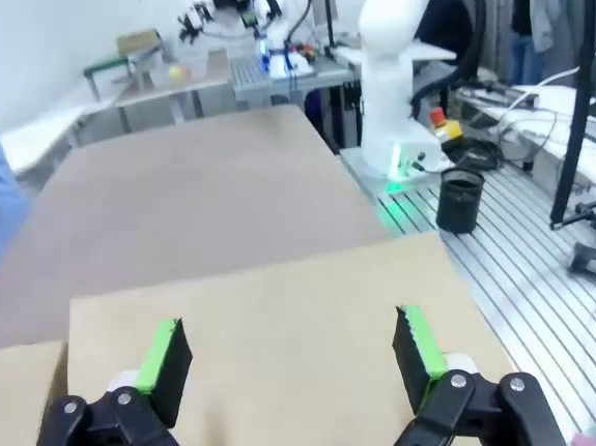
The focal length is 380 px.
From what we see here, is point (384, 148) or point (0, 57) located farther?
point (0, 57)

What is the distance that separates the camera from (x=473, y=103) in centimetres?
94.4

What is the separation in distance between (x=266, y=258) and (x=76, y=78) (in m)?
3.522

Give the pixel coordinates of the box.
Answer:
(285, 306)

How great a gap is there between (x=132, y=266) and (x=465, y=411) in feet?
1.396

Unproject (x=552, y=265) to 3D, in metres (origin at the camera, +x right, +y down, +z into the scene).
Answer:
(0.445, 0.074, 0.548)

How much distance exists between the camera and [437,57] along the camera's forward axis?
178.2cm

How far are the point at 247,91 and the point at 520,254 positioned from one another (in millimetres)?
1392

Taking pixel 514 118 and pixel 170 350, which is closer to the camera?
pixel 170 350

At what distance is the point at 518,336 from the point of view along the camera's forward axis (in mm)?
451

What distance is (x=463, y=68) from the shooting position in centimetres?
55.3

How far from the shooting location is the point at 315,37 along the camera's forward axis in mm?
2282

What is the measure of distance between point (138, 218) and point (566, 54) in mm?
2755

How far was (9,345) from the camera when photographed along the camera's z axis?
0.324m

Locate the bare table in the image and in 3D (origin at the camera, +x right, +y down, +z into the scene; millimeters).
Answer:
[182, 194], at (-178, -45, 564)

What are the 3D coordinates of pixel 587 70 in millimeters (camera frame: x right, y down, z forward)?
(371, -192, 348)

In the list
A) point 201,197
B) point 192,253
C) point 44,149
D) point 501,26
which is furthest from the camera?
point 501,26

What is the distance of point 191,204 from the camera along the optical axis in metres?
0.535

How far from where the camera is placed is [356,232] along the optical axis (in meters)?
0.454
